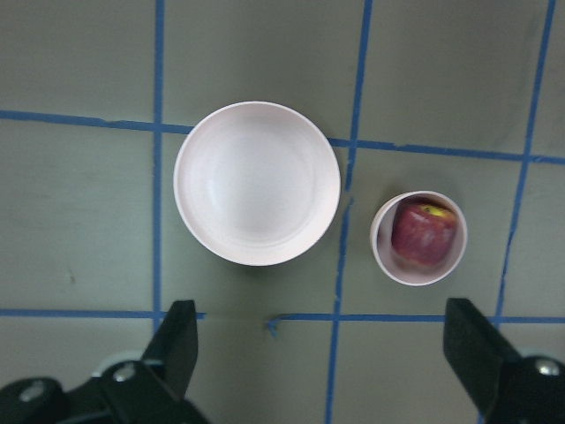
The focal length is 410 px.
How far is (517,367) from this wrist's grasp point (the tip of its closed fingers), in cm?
7.2

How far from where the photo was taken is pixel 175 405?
80 mm

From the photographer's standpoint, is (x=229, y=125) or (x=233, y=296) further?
(x=233, y=296)

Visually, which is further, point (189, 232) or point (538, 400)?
point (189, 232)

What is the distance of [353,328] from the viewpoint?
576 millimetres

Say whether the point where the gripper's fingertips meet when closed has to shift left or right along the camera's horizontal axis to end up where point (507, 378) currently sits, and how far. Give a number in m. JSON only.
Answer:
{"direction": "right", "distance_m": 0.044}

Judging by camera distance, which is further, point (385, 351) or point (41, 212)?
point (385, 351)

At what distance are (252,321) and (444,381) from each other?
304 mm

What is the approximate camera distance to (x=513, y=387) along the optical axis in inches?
3.78

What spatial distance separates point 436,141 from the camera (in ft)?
1.770

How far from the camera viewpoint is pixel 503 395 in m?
0.082

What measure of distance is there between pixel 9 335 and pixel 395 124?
55.4 centimetres

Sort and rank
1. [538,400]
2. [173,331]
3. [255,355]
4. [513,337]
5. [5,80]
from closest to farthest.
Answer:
[538,400]
[173,331]
[5,80]
[255,355]
[513,337]

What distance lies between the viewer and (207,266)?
53.1 centimetres

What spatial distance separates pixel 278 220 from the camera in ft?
1.726

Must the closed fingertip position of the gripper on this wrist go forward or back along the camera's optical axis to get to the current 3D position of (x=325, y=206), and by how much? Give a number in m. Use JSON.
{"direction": "forward", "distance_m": 0.357}

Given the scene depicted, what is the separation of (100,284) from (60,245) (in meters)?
0.068

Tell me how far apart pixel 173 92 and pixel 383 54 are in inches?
10.17

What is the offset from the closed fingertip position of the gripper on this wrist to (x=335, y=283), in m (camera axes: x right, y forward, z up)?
(0.051, 0.401, -0.061)

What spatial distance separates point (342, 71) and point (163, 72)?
0.696 ft

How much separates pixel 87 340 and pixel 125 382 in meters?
0.505

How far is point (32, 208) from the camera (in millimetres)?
489

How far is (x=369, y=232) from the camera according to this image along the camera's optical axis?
553mm

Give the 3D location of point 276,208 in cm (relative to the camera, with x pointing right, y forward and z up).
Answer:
(-1.6, 52.3, 0.3)

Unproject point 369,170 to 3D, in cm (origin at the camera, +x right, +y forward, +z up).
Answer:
(10.3, 53.5, 5.2)

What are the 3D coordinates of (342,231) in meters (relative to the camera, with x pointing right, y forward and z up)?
(0.069, 0.547, -0.028)

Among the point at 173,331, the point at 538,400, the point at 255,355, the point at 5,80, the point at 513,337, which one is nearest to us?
the point at 538,400
